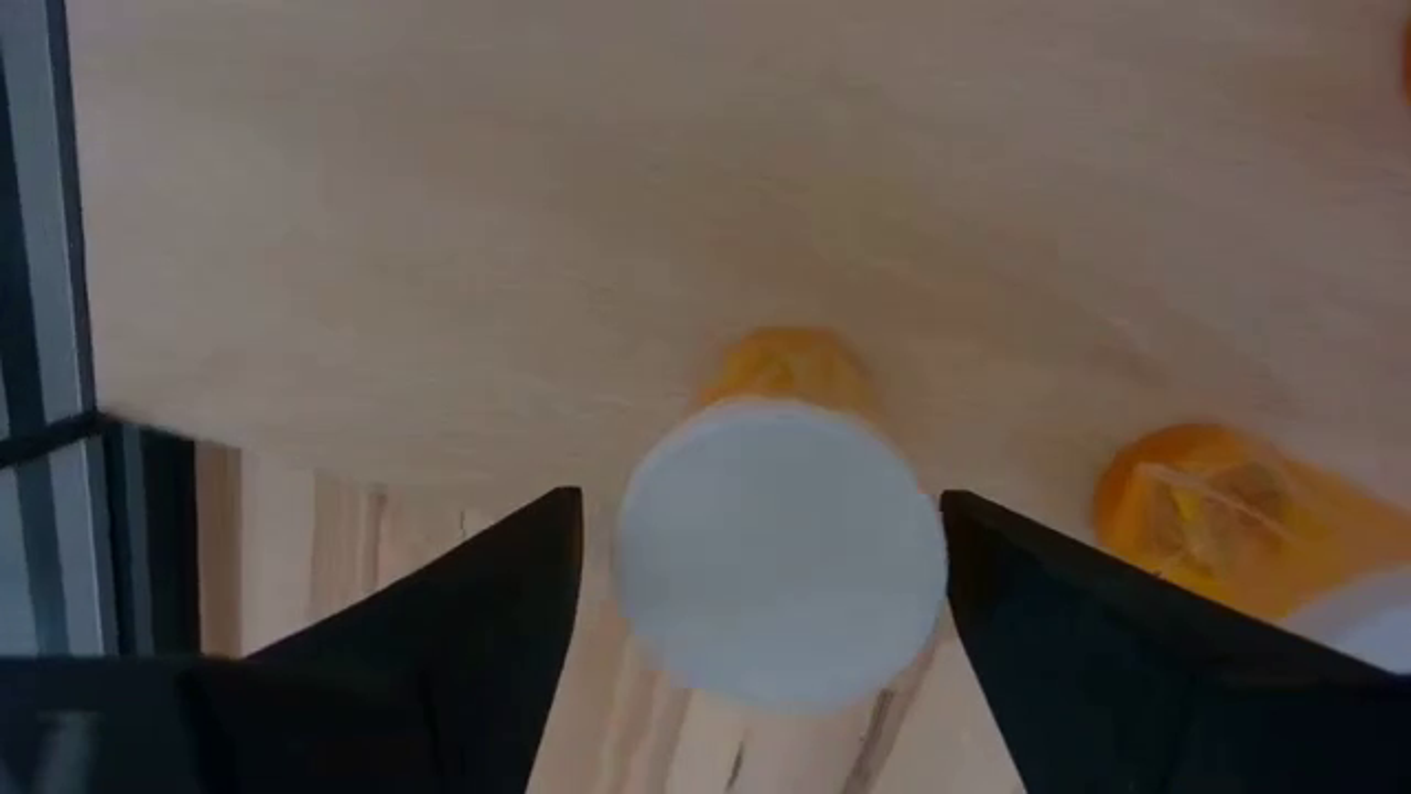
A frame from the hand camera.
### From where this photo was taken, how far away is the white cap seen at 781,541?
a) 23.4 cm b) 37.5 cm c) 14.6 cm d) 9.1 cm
d) 9.1 cm

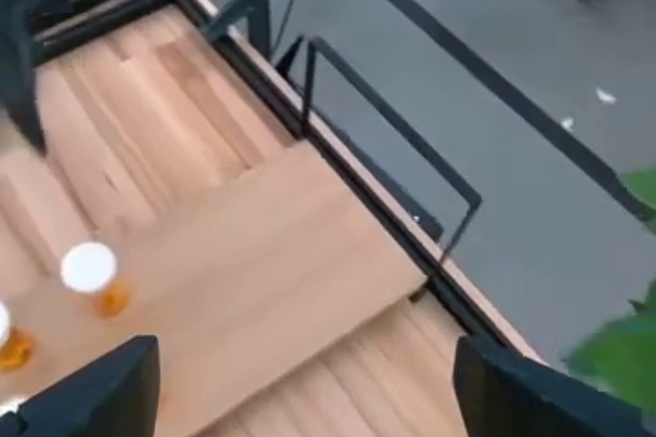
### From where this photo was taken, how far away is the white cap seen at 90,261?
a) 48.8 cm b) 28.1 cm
a) 48.8 cm

